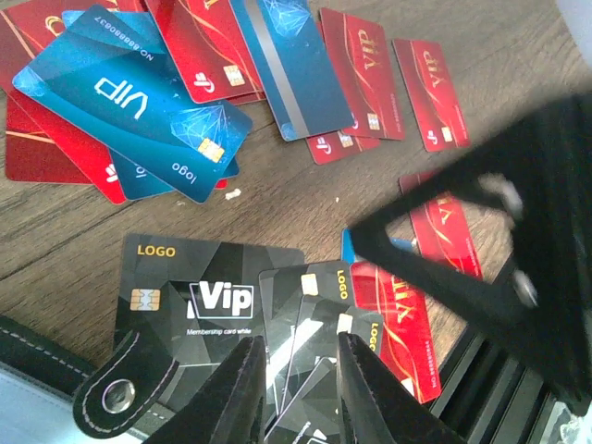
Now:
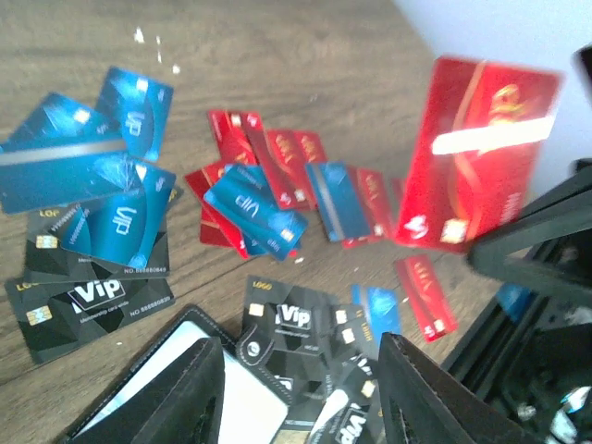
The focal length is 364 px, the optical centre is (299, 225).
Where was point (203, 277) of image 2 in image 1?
[24, 252]
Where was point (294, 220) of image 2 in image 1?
[224, 121]
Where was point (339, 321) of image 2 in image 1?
[305, 293]
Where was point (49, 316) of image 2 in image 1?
out of view
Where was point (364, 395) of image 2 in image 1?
hidden
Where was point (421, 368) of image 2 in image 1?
on the gripper
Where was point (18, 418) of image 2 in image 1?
out of view
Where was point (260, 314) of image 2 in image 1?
[153, 306]
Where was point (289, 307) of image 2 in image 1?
[212, 285]
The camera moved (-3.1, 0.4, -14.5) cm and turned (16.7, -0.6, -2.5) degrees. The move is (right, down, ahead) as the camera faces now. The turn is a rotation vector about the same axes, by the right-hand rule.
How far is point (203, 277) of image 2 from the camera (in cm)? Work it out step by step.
In image 1: (24, 252)
Lens distortion: small
Corrected for the turn = (24, 252) rotated by (-16.7, 0.6, 2.5) degrees = (10, 350)
Shift in x = 10 - 203 = -193 px
Pixels from centre = 10 - 299 = -289 px
Depth = (focal length × move right - pixels from centre × move ahead) / shift = (364 × (-3.1) - (-289) × (-14.5)) / (-193) = (-1128.4 - 4190.5) / (-193) = -5318.9 / (-193) = 27.6 cm
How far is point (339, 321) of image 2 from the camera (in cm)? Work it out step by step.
In image 1: (305, 293)
Lens distortion: small
Corrected for the turn = (305, 293) rotated by (-16.7, 0.6, 2.5) degrees = (304, 413)
Shift in y = 413 - 321 = 92 px
Pixels from centre = 413 - 225 = 188 px
Depth = (focal length × move down - pixels from centre × move ahead) / shift = (364 × 0.4 - 188 × (-14.5)) / 92 = (145.6 - (-2726)) / 92 = 2871.6 / 92 = 31.2 cm
